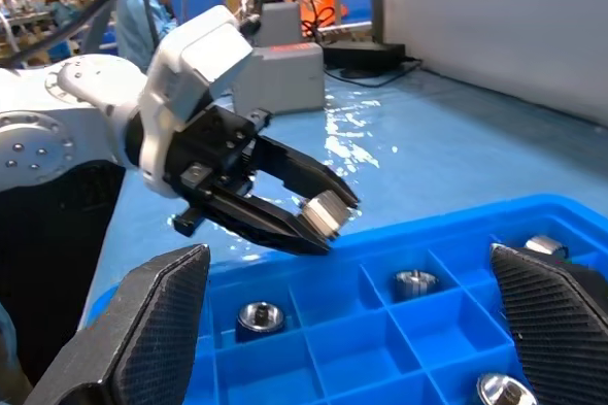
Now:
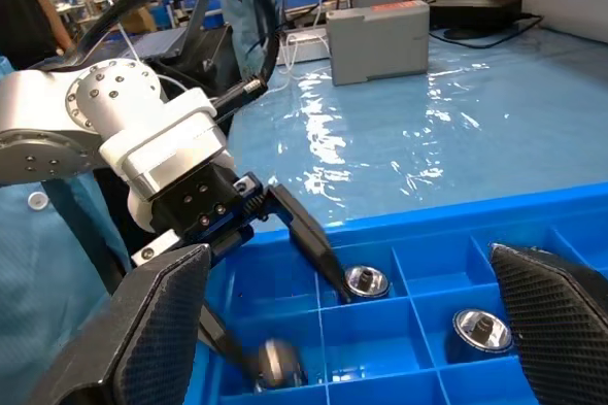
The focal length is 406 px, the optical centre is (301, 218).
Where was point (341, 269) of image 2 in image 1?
[238, 310]
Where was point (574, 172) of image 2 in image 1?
[454, 199]
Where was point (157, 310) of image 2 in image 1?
on the gripper
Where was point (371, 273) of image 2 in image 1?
[270, 311]
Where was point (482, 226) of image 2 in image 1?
[373, 256]
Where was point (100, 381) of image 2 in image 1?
on the gripper
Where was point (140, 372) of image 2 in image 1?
on the gripper
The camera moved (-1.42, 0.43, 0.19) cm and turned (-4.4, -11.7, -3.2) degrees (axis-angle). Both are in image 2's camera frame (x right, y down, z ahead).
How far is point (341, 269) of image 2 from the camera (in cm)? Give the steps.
Same point in image 1: (238, 310)
Lens distortion: small
With the camera's turn undone = (238, 310) rotated by (4.4, 11.7, 3.2) degrees = (318, 276)
Shift in x = 318 - 341 = -23 px
Pixels from centre = 318 - 301 = 17 px
Depth = (focal length · move right - pixels from centre · move ahead) / shift = (406 · (-1.42) - 17 · 0.19) / (-23) = (-576.52 - 3.23) / (-23) = -579.75 / (-23) = 25.2 cm
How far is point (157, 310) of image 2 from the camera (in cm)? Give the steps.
Same point in image 1: it moves with the camera, so can't triangulate
Depth ≈ 7.1 cm
